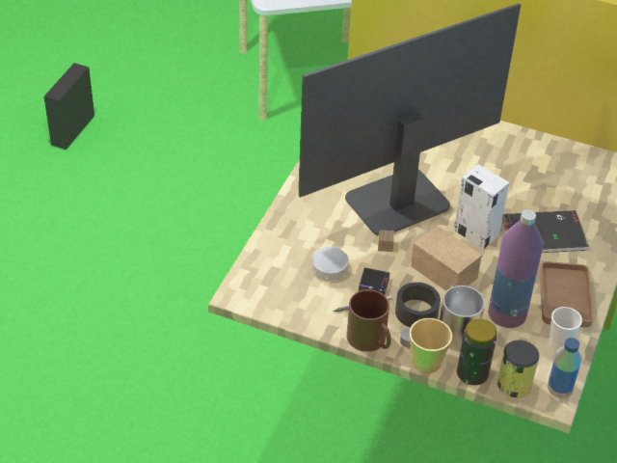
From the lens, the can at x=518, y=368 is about 2.61 metres away.
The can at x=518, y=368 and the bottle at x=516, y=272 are 0.21 metres apart.
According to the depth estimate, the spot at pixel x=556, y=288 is 2.90 metres from the camera.
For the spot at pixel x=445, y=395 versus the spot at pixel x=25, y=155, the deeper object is the spot at pixel x=25, y=155.
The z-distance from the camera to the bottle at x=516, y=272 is 2.69 metres.
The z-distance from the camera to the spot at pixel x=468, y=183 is 2.91 metres.
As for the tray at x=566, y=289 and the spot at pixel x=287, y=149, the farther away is the spot at pixel x=287, y=149.
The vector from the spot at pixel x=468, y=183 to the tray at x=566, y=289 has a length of 0.33 metres.
